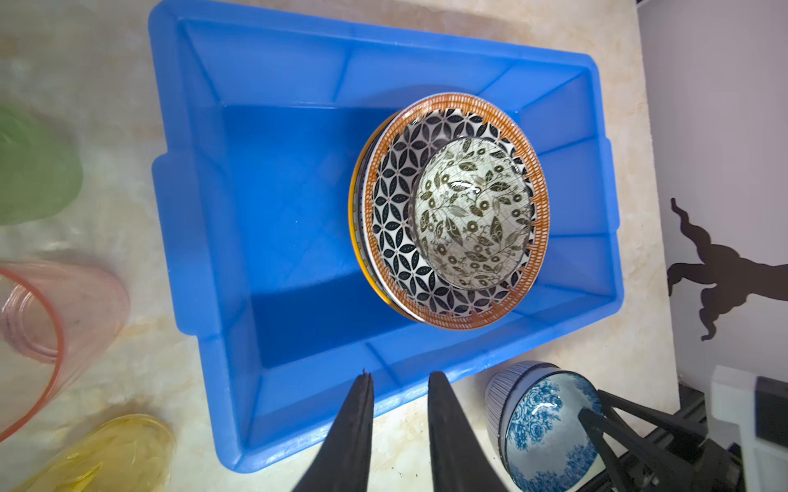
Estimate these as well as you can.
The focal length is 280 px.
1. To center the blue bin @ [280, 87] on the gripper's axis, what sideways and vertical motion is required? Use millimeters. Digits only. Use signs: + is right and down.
(-91, -87)
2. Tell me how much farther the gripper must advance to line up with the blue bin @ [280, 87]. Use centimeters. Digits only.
18.5
